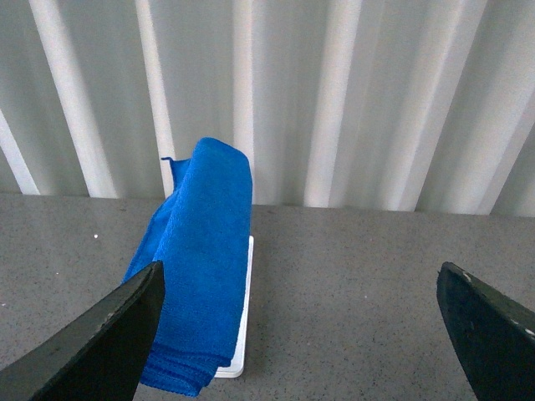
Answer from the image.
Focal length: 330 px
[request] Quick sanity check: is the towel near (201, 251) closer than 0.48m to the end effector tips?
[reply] yes
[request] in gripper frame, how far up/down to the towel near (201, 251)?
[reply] down by 0.123m
